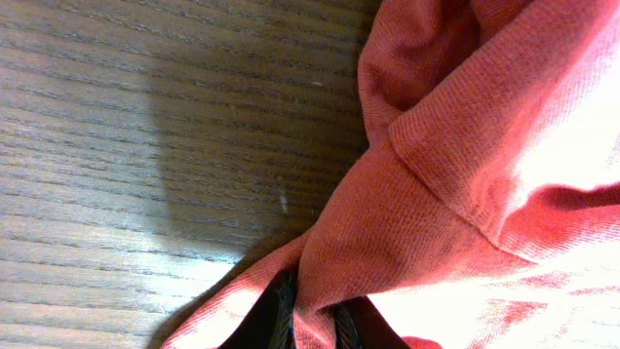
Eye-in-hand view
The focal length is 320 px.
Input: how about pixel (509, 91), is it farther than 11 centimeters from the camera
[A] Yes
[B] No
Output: [B]
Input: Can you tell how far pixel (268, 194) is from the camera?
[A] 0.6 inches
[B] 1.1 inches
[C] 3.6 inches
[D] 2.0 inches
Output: [C]
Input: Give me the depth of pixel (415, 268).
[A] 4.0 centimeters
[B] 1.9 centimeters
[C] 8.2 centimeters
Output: [C]
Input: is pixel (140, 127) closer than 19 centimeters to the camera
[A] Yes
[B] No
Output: [A]
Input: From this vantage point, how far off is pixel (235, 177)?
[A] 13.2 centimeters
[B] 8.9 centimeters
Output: [B]
